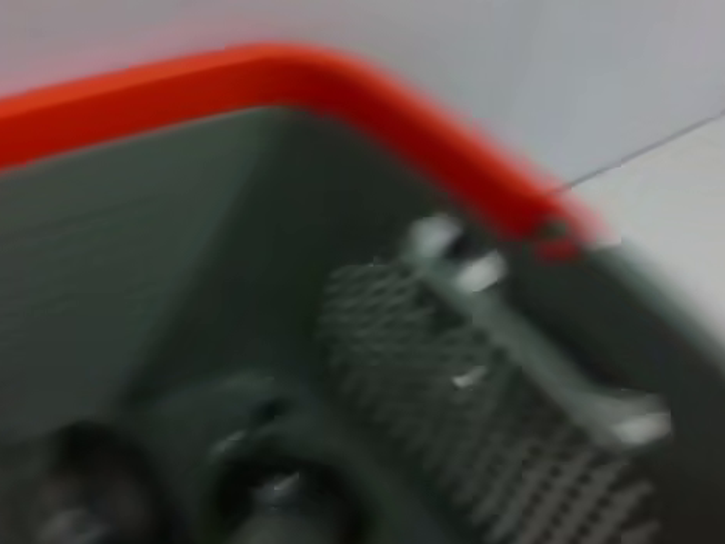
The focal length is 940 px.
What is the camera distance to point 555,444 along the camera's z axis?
33.9 cm

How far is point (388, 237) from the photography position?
361 mm

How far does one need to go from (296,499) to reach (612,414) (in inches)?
6.01

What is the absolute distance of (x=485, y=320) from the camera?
1.144 feet

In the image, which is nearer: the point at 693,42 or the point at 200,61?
the point at 200,61

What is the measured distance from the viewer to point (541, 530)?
366 millimetres

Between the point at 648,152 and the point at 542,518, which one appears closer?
the point at 542,518

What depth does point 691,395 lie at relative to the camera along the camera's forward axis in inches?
11.15

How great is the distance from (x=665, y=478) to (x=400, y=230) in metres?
0.124

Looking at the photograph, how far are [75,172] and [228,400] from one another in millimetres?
162

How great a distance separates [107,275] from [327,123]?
10.5 centimetres

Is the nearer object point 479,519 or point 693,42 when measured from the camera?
point 479,519

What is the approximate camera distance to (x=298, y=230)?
0.390 meters

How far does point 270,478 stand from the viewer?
0.406 metres

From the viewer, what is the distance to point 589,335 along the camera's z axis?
1.007ft

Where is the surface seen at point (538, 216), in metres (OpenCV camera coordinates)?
(0.058, -0.018, 0.313)

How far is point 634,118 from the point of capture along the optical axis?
0.632m

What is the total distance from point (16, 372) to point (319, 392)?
136 millimetres

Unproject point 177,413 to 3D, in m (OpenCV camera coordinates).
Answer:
(-0.086, 0.066, 0.439)

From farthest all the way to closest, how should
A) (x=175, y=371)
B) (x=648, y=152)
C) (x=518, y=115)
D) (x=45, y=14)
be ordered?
1. (x=648, y=152)
2. (x=518, y=115)
3. (x=175, y=371)
4. (x=45, y=14)

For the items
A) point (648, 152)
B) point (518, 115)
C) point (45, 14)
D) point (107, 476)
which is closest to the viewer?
point (45, 14)

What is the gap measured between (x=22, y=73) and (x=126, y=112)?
36 millimetres

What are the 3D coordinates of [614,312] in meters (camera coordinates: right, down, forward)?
(0.077, 0.012, 0.295)
